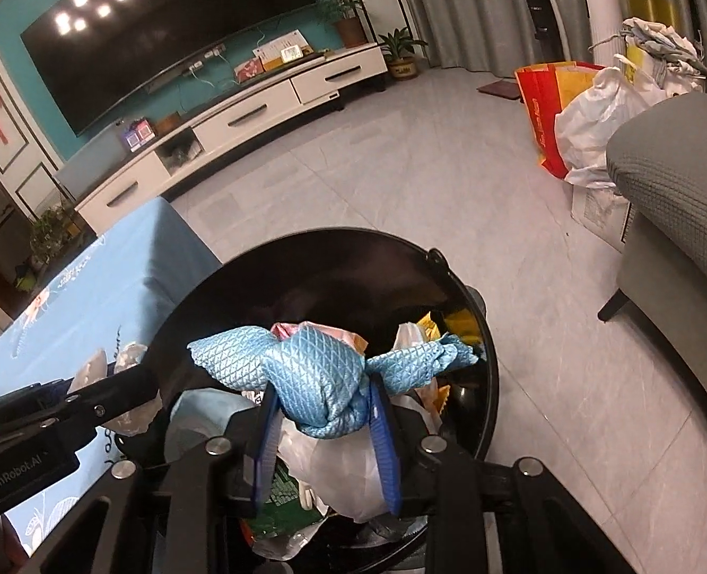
In this image, the depth of the knotted blue cloth at <318, 376> is roughly 9.9 centimetres.
Measured in 3D, the distance from the knotted blue cloth at <318, 376> to point <412, 348> is 5.6 centimetres.
The camera is separated from point <362, 371> by 11.0 centimetres.
The distance from the camera to point <523, 126> exceeds that to point <466, 296> by 93.8 centimetres.
